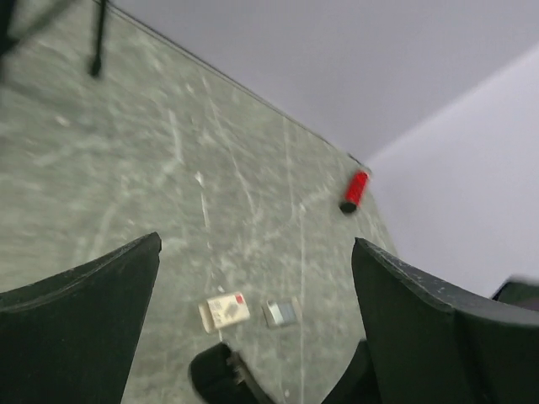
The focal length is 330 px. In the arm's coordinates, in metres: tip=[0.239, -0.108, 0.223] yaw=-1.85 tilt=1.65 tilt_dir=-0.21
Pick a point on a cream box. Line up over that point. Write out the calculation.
Cream box: at (225, 310)
Spot straight below the gripper: (81, 362)
Offset right in the image ≈ 0.117 m
Offset up in the image ≈ 0.079 m
Image right, in the arm's axes = (cos(yaw), sin(yaw)) = (cos(-1.85), sin(-1.85)) = (-0.276, -0.961)
Image up, in the arm's axes = (-sin(yaw), cos(yaw)) = (0.961, -0.276)
Move = offset right * image right + offset up * image up = 0.117 * (-0.276, -0.961) + 0.079 * (0.961, -0.276) = (0.044, -0.134) m
Goal = tip + move = (0.239, -0.108) + (0.044, -0.134) = (0.283, -0.242) m
Length of the move = sqrt(0.044^2 + (-0.134)^2) = 0.141 m
Lined up already (within 0.02 m)? 0.141 >= 0.02, so no
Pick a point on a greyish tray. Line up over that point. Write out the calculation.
Greyish tray: at (280, 312)
Spot straight below the gripper: (81, 362)
Offset right in the image ≈ 0.204 m
Offset up in the image ≈ 0.109 m
Image right, in the arm's axes = (cos(yaw), sin(yaw)) = (cos(-1.85), sin(-1.85)) = (-0.276, -0.961)
Image up, in the arm's axes = (-sin(yaw), cos(yaw)) = (0.961, -0.276)
Move = offset right * image right + offset up * image up = 0.204 * (-0.276, -0.961) + 0.109 * (0.961, -0.276) = (0.048, -0.226) m
Goal = tip + move = (0.239, -0.108) + (0.048, -0.226) = (0.287, -0.334) m
Length of the move = sqrt(0.048^2 + (-0.226)^2) = 0.231 m
Lined up already (within 0.02 m)? 0.231 >= 0.02, so no
